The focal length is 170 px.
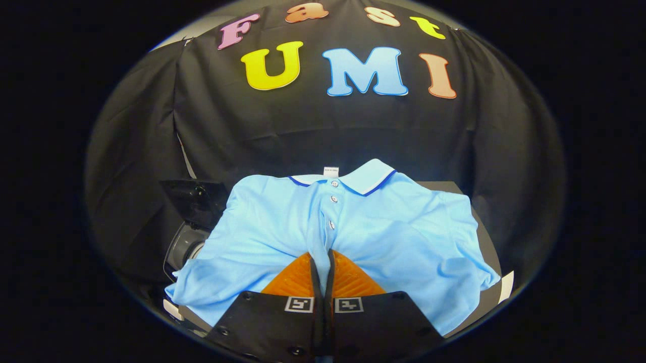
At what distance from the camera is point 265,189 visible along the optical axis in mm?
249

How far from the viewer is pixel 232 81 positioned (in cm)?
56.9

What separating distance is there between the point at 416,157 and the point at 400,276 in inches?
30.46

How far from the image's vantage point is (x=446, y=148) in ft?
2.212

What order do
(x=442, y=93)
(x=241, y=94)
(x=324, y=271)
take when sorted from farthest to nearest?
(x=241, y=94) → (x=442, y=93) → (x=324, y=271)

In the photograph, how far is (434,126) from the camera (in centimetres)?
62.4

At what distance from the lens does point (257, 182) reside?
26.3 centimetres

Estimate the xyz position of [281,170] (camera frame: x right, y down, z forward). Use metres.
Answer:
(-0.254, -0.112, 0.881)

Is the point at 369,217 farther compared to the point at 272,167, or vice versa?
the point at 272,167

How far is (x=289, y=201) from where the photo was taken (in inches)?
8.89

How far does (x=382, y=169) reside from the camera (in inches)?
10.38

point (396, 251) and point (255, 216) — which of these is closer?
point (396, 251)

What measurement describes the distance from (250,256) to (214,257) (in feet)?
0.167

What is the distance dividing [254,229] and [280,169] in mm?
733

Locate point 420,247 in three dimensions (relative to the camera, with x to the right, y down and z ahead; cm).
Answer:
(9.9, 7.2, 14.5)

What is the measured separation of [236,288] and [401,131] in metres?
0.823

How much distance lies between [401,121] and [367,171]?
22.33 inches

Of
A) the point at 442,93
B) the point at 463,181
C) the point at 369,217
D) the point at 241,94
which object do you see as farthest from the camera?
the point at 463,181

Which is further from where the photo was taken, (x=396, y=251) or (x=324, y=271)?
(x=396, y=251)

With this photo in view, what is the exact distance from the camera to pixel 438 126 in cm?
61.9

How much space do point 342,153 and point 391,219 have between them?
2.121ft

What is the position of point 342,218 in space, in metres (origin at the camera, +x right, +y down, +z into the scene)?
(0.018, 0.041, 0.195)

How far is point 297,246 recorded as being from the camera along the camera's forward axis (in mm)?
160
